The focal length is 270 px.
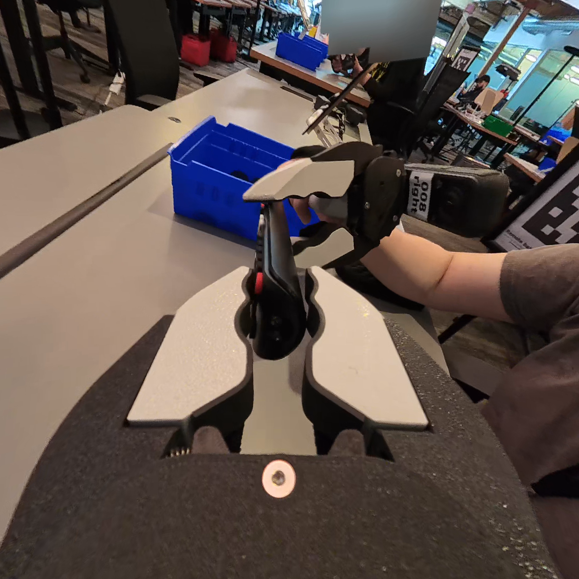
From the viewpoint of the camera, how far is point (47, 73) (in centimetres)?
69.4

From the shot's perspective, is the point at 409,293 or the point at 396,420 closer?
the point at 396,420

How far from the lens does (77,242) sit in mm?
345

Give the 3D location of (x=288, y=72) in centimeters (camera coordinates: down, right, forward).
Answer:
(-130.9, -0.5, 163.1)

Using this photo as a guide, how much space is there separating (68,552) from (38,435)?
251mm

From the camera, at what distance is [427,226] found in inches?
110.20

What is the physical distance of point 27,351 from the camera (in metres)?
0.247

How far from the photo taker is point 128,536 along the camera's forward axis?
4.2cm

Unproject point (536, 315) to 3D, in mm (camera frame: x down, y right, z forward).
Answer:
(32, 317, 361)

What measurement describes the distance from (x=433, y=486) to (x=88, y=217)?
0.472m

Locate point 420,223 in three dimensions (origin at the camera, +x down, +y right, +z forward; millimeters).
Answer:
(-671, 1311, 2778)

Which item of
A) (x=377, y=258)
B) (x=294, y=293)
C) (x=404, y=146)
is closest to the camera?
(x=294, y=293)

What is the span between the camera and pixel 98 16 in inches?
139.01

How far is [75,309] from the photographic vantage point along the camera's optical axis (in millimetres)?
287

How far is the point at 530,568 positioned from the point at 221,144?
0.627m

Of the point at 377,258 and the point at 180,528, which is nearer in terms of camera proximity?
the point at 180,528

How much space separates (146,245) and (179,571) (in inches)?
15.88

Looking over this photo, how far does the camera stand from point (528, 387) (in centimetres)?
34.8

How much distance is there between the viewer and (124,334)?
289 millimetres

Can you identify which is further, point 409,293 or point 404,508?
point 409,293

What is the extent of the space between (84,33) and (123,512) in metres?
4.791

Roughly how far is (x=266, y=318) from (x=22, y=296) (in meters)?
0.315

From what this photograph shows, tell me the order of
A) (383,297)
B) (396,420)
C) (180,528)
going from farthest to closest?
(383,297) → (396,420) → (180,528)
